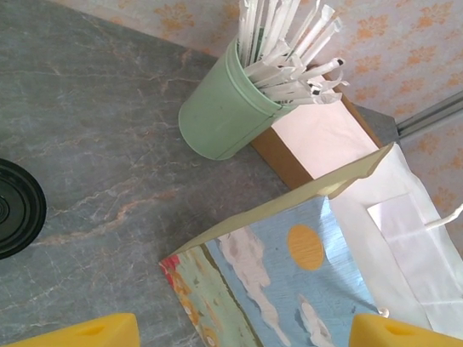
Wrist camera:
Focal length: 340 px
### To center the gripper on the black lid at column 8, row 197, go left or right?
left

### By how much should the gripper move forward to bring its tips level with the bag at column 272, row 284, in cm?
~12.9cm

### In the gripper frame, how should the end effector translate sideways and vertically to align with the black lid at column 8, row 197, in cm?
left by 21.6cm, down by 5.4cm

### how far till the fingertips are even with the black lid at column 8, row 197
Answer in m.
~0.204m

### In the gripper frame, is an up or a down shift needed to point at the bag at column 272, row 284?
down

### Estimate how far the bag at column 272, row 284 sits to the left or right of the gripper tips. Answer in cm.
right by 2.2cm

